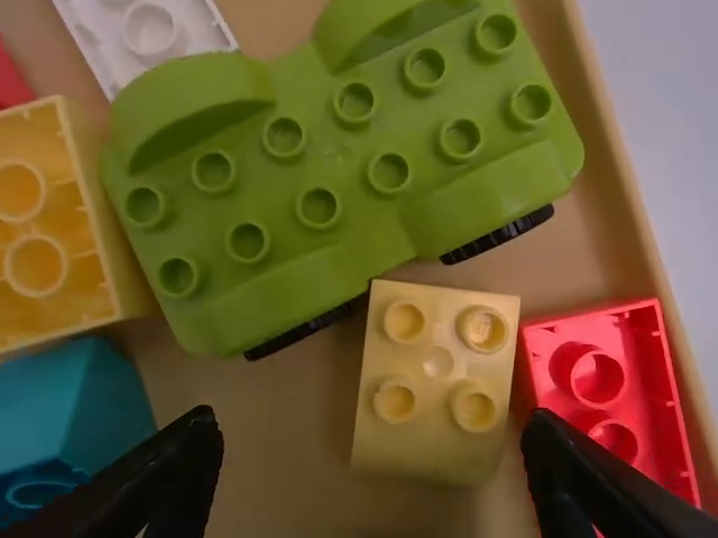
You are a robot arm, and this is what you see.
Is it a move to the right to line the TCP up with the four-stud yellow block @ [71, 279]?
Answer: no
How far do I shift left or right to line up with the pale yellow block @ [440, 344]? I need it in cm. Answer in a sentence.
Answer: The left/right displacement of the pale yellow block @ [440, 344] relative to the tool tip is 1.5 cm to the right.
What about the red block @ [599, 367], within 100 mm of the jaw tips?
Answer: yes
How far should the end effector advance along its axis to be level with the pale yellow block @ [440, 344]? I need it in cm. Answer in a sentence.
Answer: The along-axis distance from the fingertips to the pale yellow block @ [440, 344] works out to 0.6 cm.
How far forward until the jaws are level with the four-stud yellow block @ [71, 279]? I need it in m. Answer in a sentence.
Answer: The forward distance from the fingertips along the tool axis to the four-stud yellow block @ [71, 279] is 0.011 m.
